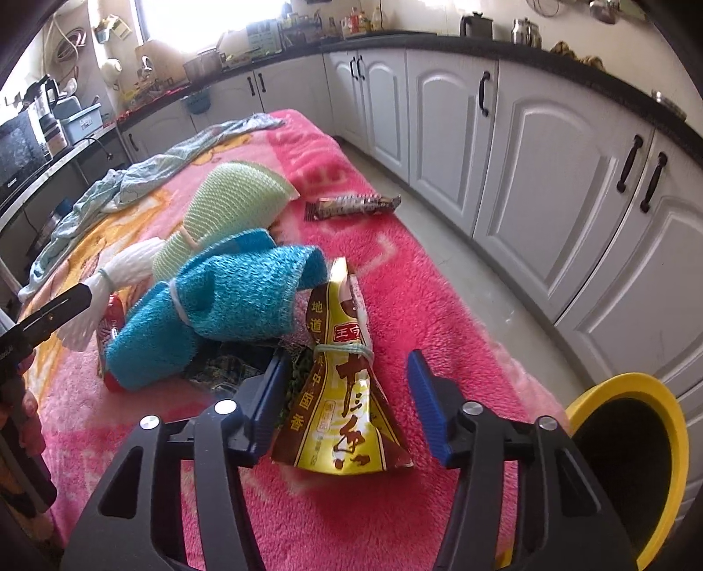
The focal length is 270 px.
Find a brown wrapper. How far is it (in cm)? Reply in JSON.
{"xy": [351, 205], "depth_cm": 21.9}
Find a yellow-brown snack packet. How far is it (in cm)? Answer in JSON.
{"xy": [342, 404], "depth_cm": 10.7}
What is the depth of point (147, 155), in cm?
110.7
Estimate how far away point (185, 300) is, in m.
0.13
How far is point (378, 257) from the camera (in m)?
0.19
